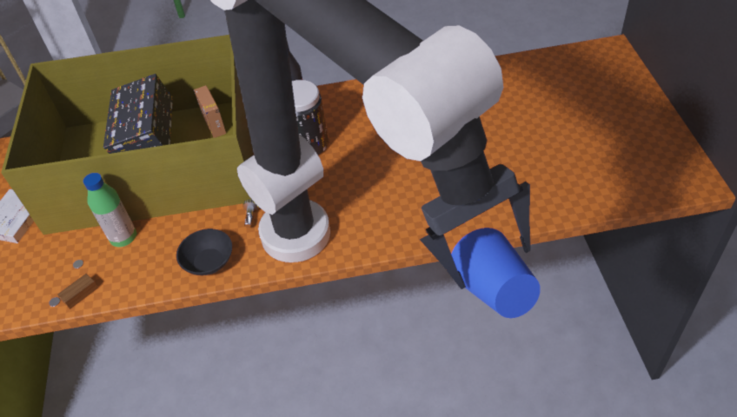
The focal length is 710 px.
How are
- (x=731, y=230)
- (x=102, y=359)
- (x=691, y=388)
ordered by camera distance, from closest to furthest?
(x=731, y=230) → (x=691, y=388) → (x=102, y=359)

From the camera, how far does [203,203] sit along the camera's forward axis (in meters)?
1.33

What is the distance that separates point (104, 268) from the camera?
4.167 ft

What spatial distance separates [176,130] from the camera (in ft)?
4.89

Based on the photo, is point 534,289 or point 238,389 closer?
point 534,289

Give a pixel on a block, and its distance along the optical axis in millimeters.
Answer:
(77, 291), 1215 millimeters

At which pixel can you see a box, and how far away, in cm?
(209, 111), 141.6 cm

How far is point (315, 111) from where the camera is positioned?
1.33 metres

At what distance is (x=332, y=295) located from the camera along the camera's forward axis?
2.01m

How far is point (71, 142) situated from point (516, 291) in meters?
1.07

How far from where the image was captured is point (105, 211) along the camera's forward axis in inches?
48.28

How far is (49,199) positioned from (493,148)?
82.6cm

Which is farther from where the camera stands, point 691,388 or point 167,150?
point 691,388

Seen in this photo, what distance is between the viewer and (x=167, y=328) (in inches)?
77.98

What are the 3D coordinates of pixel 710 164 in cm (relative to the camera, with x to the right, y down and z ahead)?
(63.5, -8.2, 132.4)

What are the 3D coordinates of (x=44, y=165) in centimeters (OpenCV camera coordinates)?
(-54.9, -7.3, 120.8)

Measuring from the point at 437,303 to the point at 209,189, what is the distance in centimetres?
87.2

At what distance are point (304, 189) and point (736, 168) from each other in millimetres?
757

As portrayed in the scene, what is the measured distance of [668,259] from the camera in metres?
1.57

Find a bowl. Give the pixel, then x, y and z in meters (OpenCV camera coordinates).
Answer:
[204, 252], at (-0.293, 0.078, 1.273)
